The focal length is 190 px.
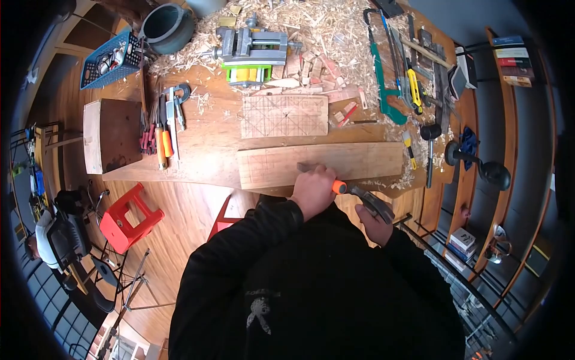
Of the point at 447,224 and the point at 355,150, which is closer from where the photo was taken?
the point at 355,150

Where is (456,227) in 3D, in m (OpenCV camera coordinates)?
(1.387, 0.417, 1.018)

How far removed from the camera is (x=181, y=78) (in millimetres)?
439

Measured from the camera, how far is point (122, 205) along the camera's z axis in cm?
92.8

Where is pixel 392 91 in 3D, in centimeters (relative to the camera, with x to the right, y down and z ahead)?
(34.5, -28.5, 49.9)

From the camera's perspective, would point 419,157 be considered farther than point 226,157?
Yes

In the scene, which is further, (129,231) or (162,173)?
(129,231)

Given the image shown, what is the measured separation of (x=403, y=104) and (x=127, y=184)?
6.798 feet

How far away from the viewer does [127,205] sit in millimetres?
1201

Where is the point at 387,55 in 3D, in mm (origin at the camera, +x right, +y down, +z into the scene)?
(337, -417, 465)

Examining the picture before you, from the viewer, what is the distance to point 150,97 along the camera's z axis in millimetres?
433

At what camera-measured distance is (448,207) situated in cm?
125.3

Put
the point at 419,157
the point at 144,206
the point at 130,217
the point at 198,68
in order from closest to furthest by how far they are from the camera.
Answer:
the point at 198,68 → the point at 419,157 → the point at 144,206 → the point at 130,217

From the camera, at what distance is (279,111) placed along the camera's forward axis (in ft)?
1.57

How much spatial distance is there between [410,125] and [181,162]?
0.79m

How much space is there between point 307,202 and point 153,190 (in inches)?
57.56

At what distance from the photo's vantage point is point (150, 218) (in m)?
1.11

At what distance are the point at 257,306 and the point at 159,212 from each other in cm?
151.6

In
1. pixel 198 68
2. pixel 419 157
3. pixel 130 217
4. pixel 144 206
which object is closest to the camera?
pixel 198 68

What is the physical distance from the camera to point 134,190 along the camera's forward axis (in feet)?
3.47

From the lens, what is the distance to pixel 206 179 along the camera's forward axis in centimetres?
53.2

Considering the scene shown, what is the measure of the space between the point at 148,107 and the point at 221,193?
2.967 feet

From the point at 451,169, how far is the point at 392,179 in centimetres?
39.0
